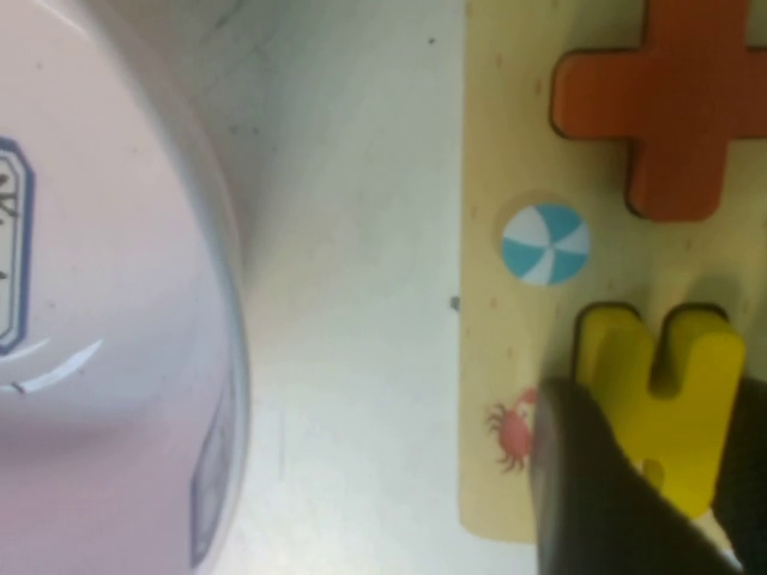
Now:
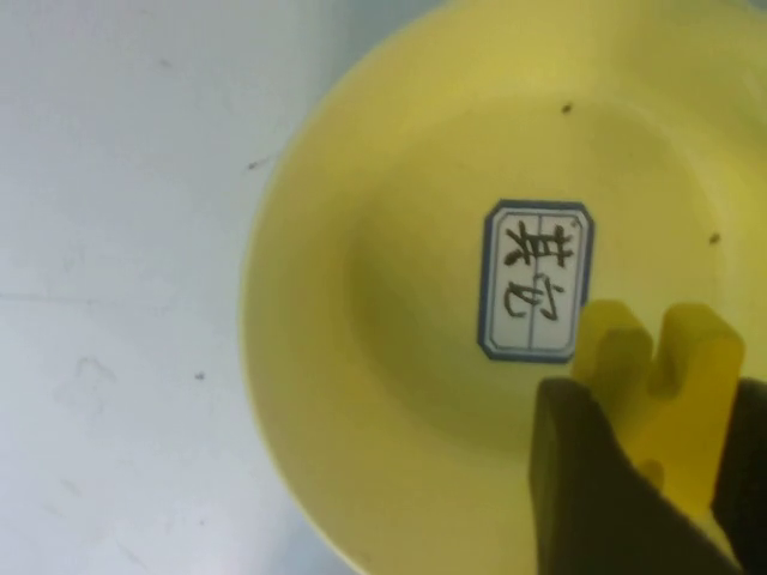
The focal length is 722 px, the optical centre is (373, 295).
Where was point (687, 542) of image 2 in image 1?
on the gripper
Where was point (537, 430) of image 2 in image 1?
on the gripper
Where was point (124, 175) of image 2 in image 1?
out of view
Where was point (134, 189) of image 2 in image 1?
out of view
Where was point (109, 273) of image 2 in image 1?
out of view
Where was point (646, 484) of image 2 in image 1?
on the gripper
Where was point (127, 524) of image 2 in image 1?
out of view
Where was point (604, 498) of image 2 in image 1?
on the gripper
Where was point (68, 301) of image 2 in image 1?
out of view
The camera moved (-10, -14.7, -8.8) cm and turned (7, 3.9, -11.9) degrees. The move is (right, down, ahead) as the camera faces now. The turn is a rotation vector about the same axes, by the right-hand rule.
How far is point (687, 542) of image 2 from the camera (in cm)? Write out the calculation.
Same point in image 1: it moves with the camera, so can't triangulate
Depth ≈ 6.9 cm
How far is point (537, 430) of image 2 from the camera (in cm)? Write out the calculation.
Same point in image 1: it moves with the camera, so can't triangulate
Depth ≈ 11.6 cm
